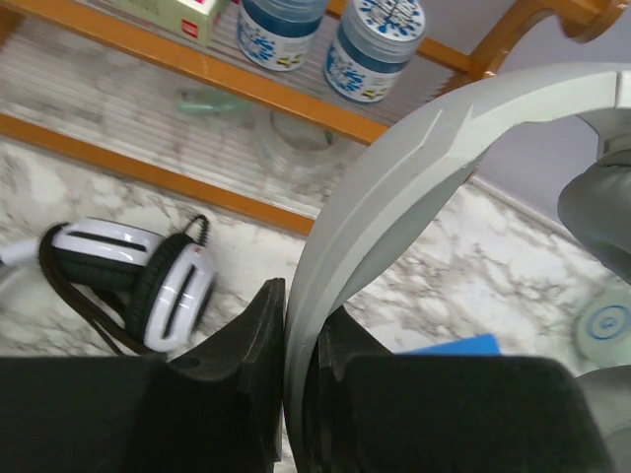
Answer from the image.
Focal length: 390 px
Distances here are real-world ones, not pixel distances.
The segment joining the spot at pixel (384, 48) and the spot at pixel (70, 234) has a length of 28.0 cm.
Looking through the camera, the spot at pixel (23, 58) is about 42.2 cm away.
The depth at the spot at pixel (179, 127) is 44.9 cm.
